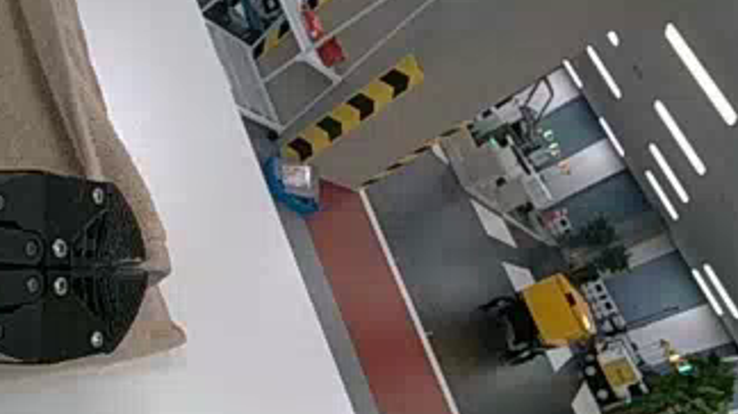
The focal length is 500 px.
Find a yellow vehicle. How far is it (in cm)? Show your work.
Position in the image: (545, 315)
Endpoints: (506, 332), (584, 301)
Size in the image = √((584 − 506)² + (332 − 301)²) = 84 px
Physical size ≈ 71.3 cm
Depth = focal length × physical size ÷ size in the image = 500 × 71.3 ÷ 84 = 424.4 cm
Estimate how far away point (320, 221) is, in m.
2.626
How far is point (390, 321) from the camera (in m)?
2.780
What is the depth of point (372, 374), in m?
2.310
